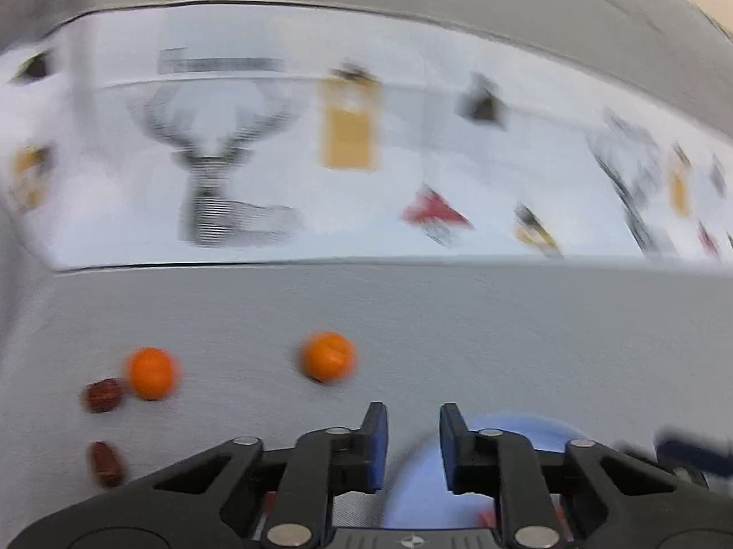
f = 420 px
breadth of the round mandarin (inches)	2
camera range to the dark red date (inches)	9
